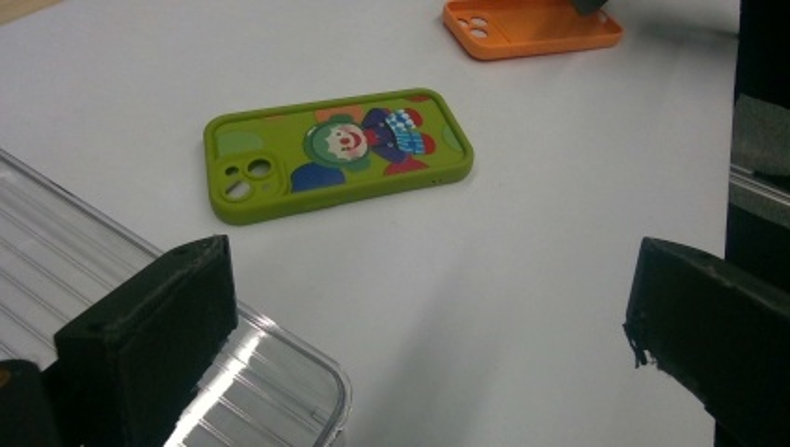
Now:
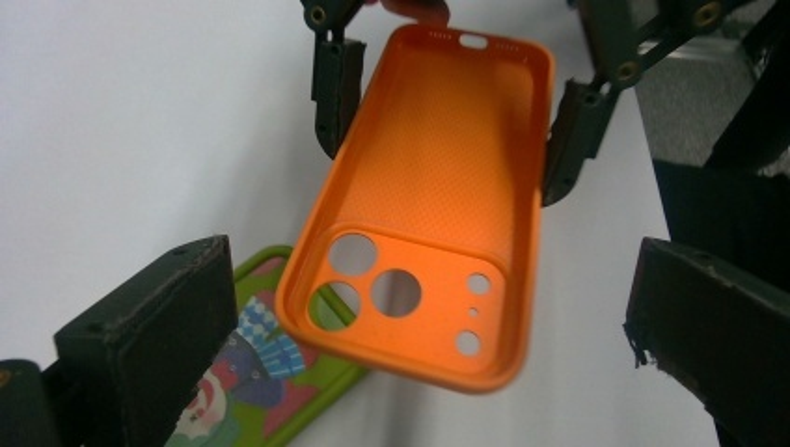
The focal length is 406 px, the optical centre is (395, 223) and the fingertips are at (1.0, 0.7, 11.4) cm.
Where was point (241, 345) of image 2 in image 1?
[386, 128]
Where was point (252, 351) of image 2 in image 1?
[392, 133]
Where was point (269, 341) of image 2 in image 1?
[405, 133]
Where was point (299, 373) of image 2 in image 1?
[418, 154]
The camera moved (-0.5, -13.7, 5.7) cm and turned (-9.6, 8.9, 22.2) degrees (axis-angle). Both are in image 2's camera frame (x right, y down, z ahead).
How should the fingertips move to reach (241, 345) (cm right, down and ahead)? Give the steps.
In image 1: (386, 128)
Lens distortion: small
Without the rotation = (386, 128) rotated by (9.6, -8.9, -22.2) degrees = (269, 75)
Shift in y = 75 - 345 = -270 px
Pixels from centre = 75 - 223 = -148 px
Depth = (focal length × move down - pixels from centre × move ahead) / shift = (406 × (-13.7) - (-148) × 5.7) / (-270) = (-5562.2 - (-843.6)) / (-270) = -4718.6 / (-270) = 17.5 cm
Right of the camera = (x - centre x) × depth / focal length = (241 - 395) × 17.5 / 406 = -6.6 cm
Down from the camera = (y - centre y) × depth / focal length = (345 - 223) × 17.5 / 406 = 5.3 cm
Offset = (right, down, depth) - fingertips = (-6.6, 5.3, 17.5) - (1.0, 0.7, 11.4) = (-7.6, 4.6, 6.1) cm
Between the fingers? no
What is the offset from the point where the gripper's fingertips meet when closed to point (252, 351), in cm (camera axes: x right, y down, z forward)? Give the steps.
In image 1: (392, 133)
Lens distortion: small
Without the rotation = (392, 133) rotated by (9.6, -8.9, -22.2) degrees = (278, 78)
Shift in y = 78 - 351 = -273 px
Pixels from centre = 78 - 223 = -145 px
Depth = (focal length × move down - pixels from centre × move ahead) / shift = (406 × (-13.7) - (-145) × 5.7) / (-273) = (-5562.2 - (-826.5)) / (-273) = -4735.7 / (-273) = 17.3 cm
Right of the camera = (x - centre x) × depth / focal length = (252 - 395) × 17.3 / 406 = -6.1 cm
Down from the camera = (y - centre y) × depth / focal length = (351 - 223) × 17.3 / 406 = 5.5 cm
Offset = (right, down, depth) - fingertips = (-6.1, 5.5, 17.3) - (1.0, 0.7, 11.4) = (-7.1, 4.8, 5.9) cm
Between the fingers? no
